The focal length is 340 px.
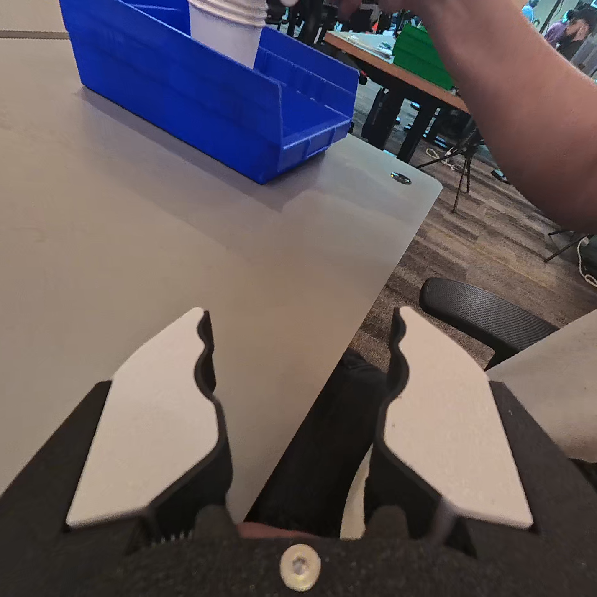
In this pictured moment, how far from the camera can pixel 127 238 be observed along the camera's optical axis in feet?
0.90

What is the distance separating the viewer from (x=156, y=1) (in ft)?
1.62

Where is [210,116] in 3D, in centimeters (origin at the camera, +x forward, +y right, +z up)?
(37.9, -9.2, 18.7)

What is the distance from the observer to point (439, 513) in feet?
0.19

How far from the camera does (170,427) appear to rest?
2.90 inches

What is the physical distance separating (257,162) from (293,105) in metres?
0.20

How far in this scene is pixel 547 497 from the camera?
0.06m

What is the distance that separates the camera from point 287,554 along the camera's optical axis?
0.05 m

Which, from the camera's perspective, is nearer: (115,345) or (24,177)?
(115,345)

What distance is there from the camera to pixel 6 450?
5.97 inches

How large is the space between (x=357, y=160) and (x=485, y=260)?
1.89 metres

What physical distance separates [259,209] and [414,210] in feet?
0.78

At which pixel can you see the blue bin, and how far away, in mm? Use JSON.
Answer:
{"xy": [173, 79], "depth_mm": 375}

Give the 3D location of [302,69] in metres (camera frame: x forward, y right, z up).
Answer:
(0.499, 0.007, 0.309)

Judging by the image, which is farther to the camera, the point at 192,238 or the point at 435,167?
the point at 435,167

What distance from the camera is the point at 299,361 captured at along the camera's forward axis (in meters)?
0.23

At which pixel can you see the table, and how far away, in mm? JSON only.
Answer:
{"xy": [78, 235], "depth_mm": 263}

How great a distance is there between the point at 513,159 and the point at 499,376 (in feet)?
0.80

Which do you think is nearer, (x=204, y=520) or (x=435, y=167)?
(x=204, y=520)
